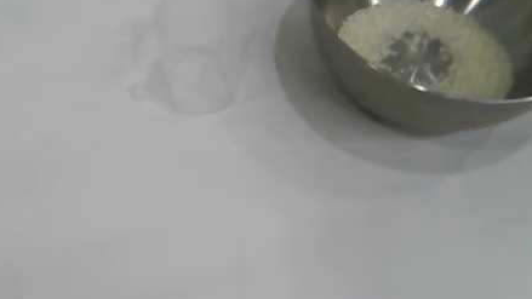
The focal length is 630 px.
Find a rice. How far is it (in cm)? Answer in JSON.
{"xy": [436, 49], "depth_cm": 49.8}
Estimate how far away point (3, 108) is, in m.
0.47
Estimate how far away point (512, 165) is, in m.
0.46
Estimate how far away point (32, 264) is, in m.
0.41
